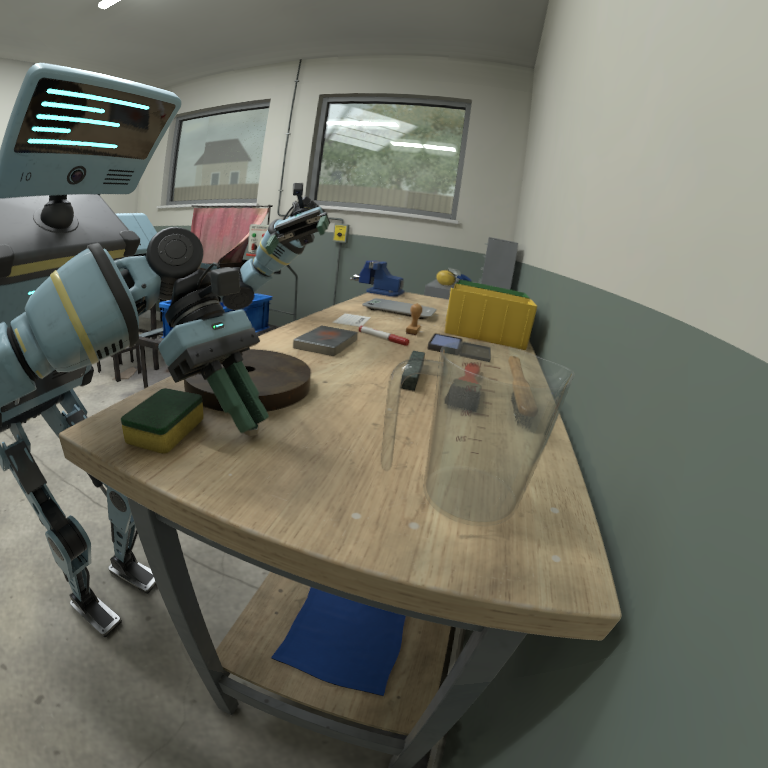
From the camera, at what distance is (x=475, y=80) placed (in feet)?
7.92

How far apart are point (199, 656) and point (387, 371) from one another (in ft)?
2.22

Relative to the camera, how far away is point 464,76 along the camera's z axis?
242.2 centimetres

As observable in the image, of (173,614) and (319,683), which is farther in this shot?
(319,683)

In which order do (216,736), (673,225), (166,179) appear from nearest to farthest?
(673,225), (216,736), (166,179)

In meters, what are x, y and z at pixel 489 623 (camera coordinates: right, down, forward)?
(0.086, 0.194, 0.265)

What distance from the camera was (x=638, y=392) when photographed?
363 millimetres

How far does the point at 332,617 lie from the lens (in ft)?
2.77

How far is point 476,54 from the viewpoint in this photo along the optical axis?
2241 mm

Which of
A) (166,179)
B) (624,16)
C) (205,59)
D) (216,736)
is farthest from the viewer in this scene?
(166,179)

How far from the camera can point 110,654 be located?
2.440 ft

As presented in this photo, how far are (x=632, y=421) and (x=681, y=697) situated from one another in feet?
0.95

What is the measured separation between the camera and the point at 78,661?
0.67 meters

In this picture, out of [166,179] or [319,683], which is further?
[166,179]

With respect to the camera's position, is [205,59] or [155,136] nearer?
[155,136]

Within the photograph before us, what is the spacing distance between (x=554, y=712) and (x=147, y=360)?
11.111 ft

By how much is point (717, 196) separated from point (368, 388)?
53.1cm

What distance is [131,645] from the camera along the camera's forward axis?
0.80m

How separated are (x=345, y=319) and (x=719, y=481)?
3.061ft

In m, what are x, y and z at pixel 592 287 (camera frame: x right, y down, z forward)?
(0.367, -0.170, 0.600)

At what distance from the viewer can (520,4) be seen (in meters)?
1.42

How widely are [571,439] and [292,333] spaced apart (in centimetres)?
61.5

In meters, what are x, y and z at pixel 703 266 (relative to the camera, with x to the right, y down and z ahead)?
(0.282, -0.104, 0.249)
